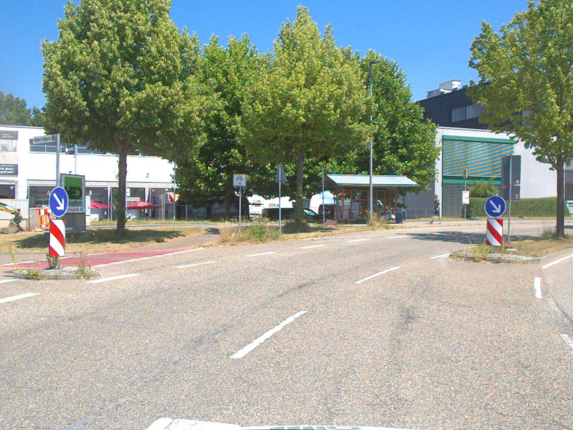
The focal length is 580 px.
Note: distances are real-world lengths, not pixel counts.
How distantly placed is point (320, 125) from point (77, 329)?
17583 mm

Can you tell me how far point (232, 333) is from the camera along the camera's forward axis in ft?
23.2

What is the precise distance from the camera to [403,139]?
37.2m

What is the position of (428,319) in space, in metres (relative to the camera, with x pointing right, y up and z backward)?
(2.04, -1.43, -8.32)

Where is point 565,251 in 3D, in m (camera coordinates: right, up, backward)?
(9.20, -1.15, -19.11)

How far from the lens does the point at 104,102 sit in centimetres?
1991

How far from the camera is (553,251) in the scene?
60.2 feet

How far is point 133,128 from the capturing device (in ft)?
68.6

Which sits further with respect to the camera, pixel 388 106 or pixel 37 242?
pixel 388 106

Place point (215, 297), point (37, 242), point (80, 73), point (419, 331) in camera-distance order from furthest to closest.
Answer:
point (37, 242), point (80, 73), point (215, 297), point (419, 331)

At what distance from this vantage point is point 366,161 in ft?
125

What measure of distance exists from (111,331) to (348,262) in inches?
362

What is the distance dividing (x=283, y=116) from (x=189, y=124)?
395 cm

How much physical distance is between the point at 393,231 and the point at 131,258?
1470 cm

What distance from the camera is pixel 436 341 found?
22.5 feet

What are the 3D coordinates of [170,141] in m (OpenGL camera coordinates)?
(-4.28, 2.57, -21.23)

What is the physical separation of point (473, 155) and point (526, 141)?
26.2 metres

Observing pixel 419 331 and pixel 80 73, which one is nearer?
pixel 419 331

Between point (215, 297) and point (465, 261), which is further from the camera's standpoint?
point (465, 261)

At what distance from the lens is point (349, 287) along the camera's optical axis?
36.3 ft

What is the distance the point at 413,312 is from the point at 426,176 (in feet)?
102

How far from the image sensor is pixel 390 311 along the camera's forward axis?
8747 millimetres

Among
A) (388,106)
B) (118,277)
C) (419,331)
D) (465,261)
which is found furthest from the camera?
(388,106)
